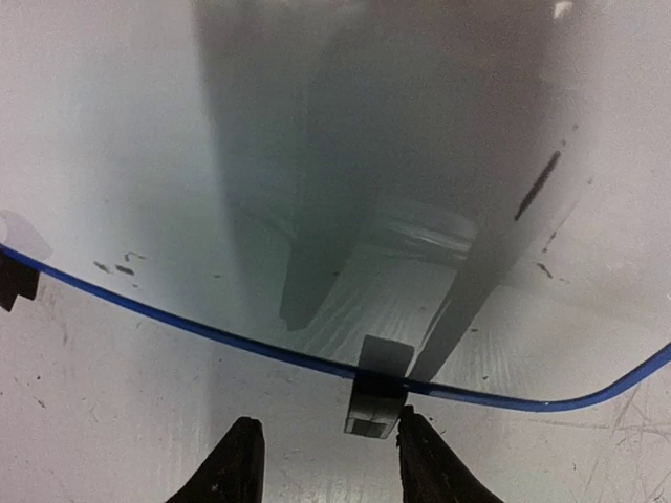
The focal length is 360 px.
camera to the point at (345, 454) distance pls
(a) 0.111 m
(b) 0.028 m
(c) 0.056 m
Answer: (a)
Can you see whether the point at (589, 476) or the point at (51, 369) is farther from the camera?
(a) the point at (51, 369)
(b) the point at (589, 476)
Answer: (a)
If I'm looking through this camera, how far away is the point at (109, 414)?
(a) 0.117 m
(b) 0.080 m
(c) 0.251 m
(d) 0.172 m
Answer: (a)
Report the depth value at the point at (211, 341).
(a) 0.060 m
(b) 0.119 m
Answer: (b)
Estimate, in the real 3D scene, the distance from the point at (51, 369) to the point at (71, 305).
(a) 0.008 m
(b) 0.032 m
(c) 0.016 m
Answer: (b)
